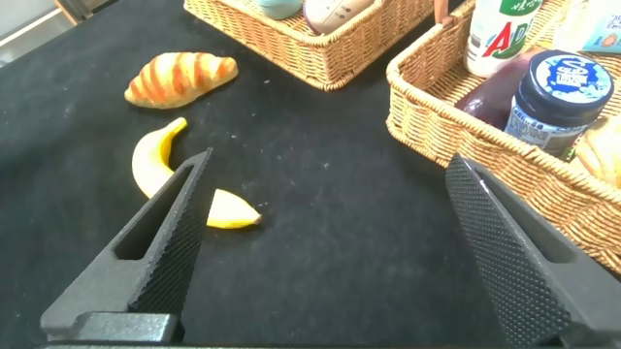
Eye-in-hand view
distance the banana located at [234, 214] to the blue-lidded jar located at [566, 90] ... 257 millimetres
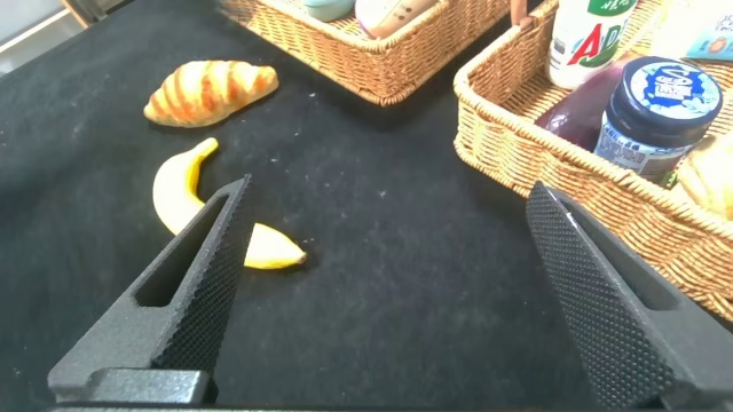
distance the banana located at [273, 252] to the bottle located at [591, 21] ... 290 millimetres
